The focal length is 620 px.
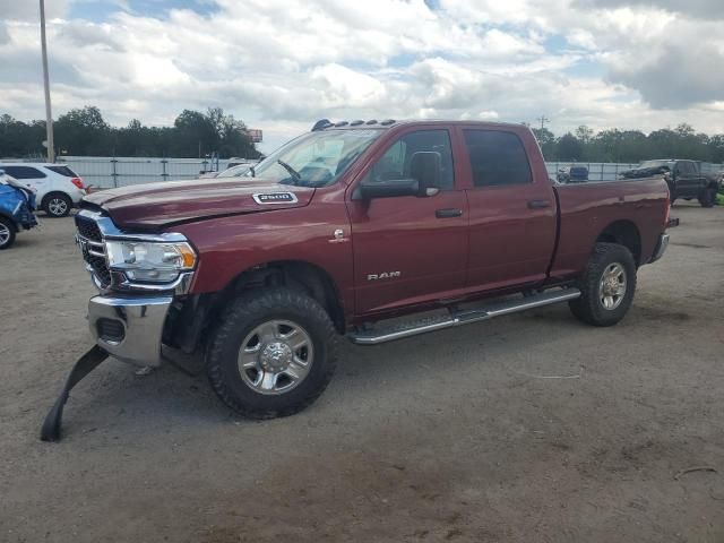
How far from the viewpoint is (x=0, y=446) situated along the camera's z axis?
12.1 ft

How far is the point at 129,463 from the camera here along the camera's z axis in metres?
3.53

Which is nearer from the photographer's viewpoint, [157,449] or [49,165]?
[157,449]

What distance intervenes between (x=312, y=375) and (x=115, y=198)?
1738 mm

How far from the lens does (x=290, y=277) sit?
4.37 metres

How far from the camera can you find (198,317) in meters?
3.88

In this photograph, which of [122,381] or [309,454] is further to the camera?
[122,381]

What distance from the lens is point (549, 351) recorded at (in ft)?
18.0

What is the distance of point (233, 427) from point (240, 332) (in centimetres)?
65

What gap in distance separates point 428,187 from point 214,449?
222 cm

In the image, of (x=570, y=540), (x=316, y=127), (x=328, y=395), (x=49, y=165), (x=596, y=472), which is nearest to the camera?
(x=570, y=540)

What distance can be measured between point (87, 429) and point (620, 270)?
5.00 meters

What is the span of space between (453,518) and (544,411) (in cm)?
150

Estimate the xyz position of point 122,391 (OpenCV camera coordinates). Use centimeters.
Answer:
(-177, 89, 456)

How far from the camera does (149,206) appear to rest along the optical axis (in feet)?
12.3

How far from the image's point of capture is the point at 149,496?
319 cm

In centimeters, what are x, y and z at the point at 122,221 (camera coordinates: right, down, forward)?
(-145, -30, 372)

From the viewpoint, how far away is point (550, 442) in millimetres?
3756

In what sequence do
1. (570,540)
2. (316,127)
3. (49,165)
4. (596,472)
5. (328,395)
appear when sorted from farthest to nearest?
(49,165)
(316,127)
(328,395)
(596,472)
(570,540)

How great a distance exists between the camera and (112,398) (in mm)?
4438

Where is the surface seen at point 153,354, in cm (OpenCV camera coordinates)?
(-127, 51, 375)

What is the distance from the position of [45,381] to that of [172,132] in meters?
65.6

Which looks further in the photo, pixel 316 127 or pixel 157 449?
pixel 316 127
